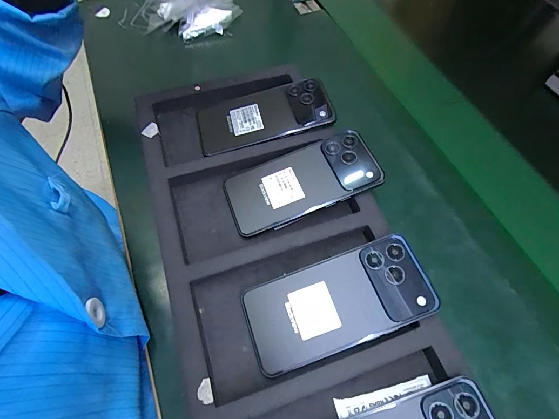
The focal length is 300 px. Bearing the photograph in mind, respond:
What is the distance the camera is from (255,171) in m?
0.334

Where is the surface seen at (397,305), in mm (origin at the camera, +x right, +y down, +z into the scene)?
(101, 83, 258)

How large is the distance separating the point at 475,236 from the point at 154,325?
1.134 ft

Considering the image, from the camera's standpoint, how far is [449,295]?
30.2cm

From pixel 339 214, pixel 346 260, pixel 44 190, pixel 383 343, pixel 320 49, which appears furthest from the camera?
pixel 320 49

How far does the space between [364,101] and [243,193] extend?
232 mm

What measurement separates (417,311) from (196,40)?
1.590ft

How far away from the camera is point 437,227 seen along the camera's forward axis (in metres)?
0.334

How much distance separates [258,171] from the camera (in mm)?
333

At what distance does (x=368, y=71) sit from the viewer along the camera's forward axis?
47.4cm

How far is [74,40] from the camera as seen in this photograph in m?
0.310

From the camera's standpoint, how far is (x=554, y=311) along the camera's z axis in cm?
29.2

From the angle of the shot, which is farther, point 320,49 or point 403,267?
point 320,49

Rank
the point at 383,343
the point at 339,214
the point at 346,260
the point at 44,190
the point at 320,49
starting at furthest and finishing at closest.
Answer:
the point at 320,49 > the point at 339,214 > the point at 346,260 > the point at 383,343 > the point at 44,190

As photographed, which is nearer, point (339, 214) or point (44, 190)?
point (44, 190)

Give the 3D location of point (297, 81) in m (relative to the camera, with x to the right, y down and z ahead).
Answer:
(0.023, -0.164, 0.383)

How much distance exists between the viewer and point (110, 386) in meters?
0.210

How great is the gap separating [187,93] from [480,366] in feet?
1.417

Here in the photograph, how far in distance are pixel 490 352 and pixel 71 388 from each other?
0.331m

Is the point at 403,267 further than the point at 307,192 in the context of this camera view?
No

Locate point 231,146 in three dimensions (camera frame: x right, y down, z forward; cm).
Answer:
(-5.6, -7.5, 35.3)

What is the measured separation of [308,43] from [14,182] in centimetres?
46.1

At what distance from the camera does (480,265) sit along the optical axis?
0.314m
